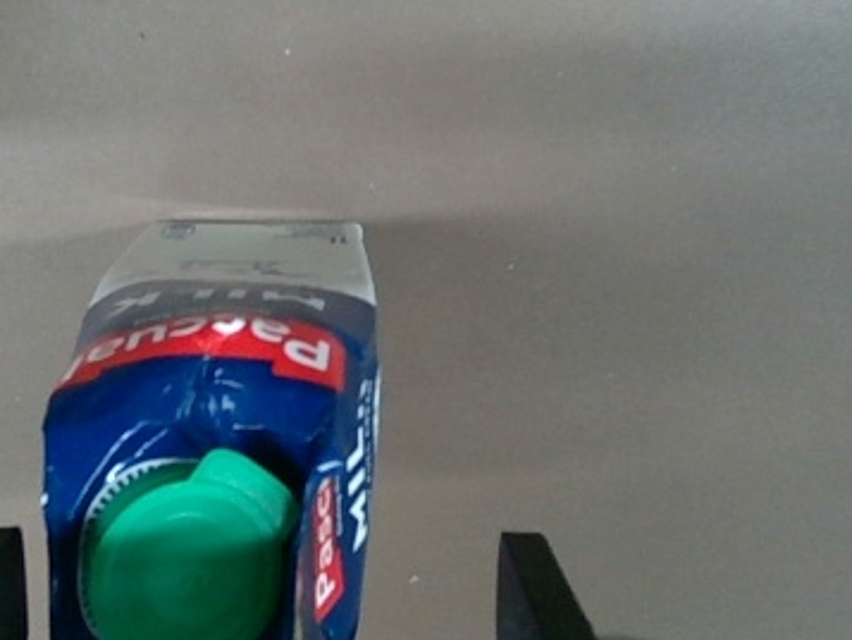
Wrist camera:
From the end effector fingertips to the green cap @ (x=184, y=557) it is 0.030 meters.
